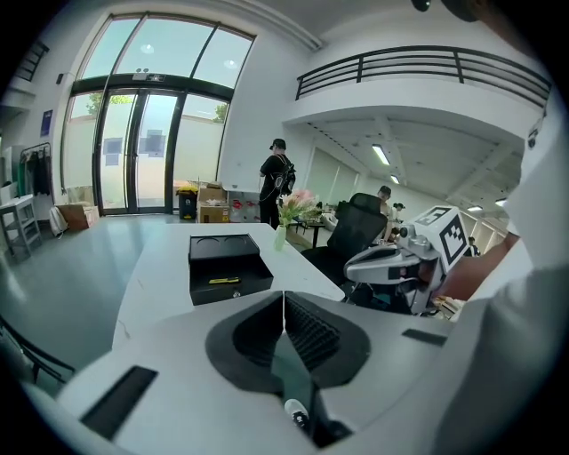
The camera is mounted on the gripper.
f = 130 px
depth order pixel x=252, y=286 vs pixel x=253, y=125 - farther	pixel x=253, y=125
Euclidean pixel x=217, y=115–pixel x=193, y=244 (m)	3.08
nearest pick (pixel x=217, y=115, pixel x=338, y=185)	pixel x=217, y=115
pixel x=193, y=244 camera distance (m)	0.42
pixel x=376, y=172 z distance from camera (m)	4.69
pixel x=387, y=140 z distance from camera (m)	2.11
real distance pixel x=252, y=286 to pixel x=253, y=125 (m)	3.11
